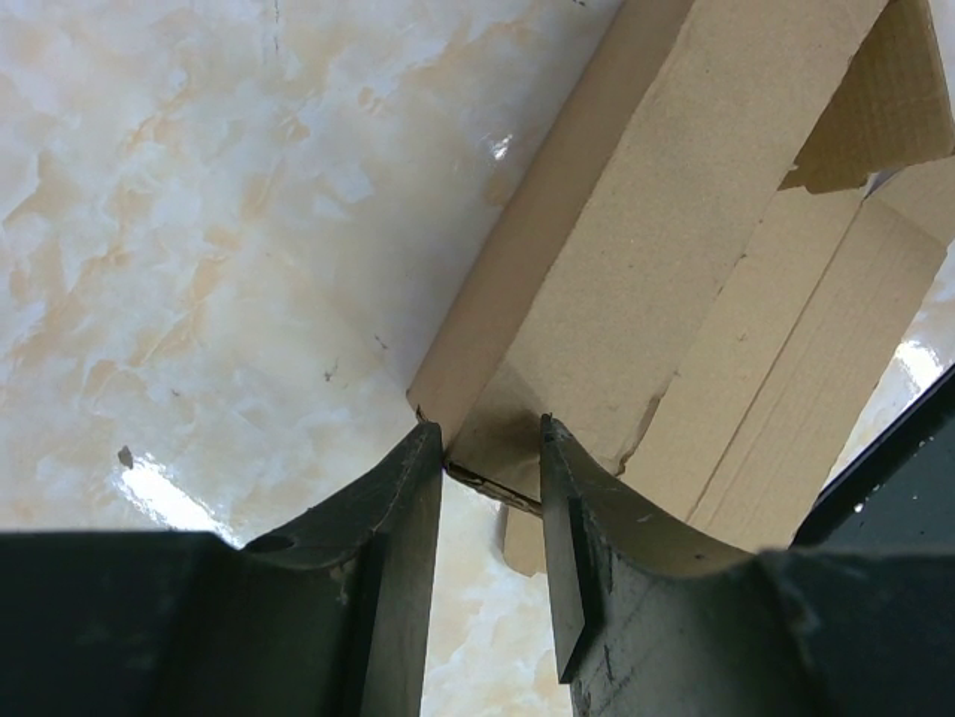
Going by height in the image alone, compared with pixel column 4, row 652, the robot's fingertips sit higher.
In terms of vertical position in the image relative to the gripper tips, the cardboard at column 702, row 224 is further up.
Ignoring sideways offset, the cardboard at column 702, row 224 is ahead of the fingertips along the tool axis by 0.044 metres.
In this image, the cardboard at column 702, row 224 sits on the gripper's right.
